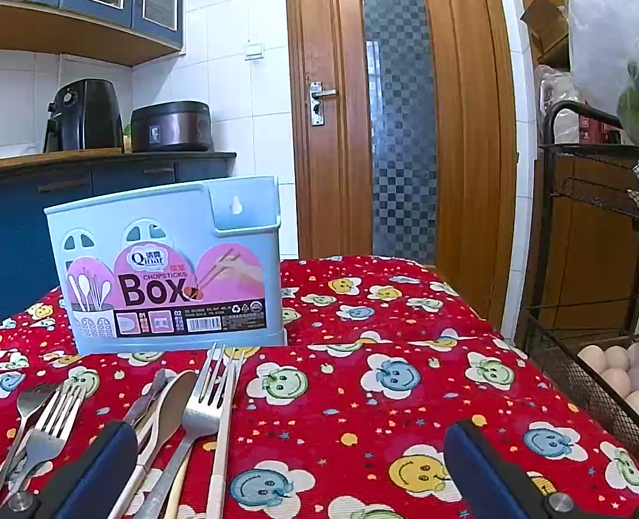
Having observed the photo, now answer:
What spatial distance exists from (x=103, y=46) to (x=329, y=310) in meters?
1.472

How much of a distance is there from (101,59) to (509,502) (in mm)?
1822

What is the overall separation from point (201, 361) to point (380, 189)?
1.246m

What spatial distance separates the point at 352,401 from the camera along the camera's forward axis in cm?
21.3

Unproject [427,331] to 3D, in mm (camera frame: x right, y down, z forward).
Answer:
(95, 61, 312)

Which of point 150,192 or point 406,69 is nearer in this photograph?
point 150,192

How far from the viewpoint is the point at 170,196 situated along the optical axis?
243 mm

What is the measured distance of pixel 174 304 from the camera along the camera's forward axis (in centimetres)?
26.1

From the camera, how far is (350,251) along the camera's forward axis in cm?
147.7

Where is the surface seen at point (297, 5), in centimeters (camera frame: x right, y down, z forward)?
(-6.2, -105.4, 126.3)

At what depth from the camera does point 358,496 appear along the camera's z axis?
13.6 centimetres

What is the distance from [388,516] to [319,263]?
0.380m

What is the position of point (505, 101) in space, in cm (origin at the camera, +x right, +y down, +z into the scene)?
(71.2, -62.8, 120.9)

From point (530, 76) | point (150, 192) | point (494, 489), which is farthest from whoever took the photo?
point (530, 76)

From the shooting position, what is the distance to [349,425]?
0.614 feet

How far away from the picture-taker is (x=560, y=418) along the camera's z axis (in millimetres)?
172

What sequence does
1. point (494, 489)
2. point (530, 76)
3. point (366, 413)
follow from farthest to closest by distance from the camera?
point (530, 76)
point (366, 413)
point (494, 489)

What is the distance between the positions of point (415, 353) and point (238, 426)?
130 mm

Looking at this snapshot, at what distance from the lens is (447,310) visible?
358 mm

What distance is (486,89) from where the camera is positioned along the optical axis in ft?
3.993

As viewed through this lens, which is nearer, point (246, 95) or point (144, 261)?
point (144, 261)

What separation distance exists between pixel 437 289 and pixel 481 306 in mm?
1140

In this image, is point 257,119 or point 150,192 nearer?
point 150,192
